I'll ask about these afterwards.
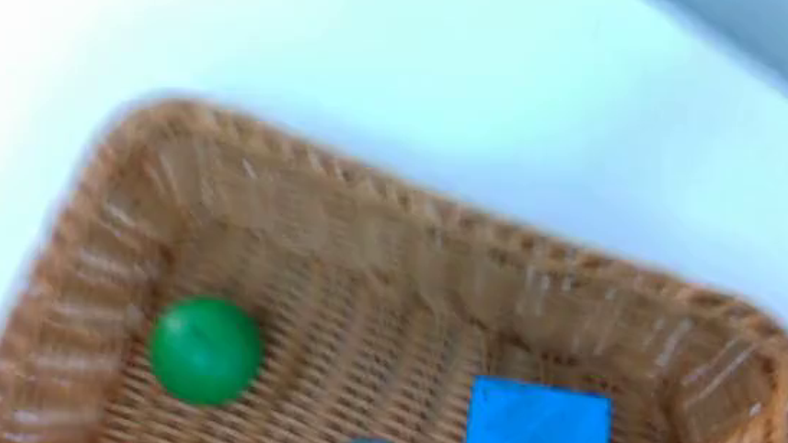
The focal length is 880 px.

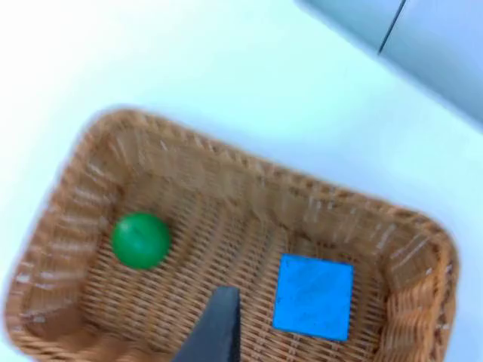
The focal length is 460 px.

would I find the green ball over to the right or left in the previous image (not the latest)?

left

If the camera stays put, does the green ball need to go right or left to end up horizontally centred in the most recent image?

right

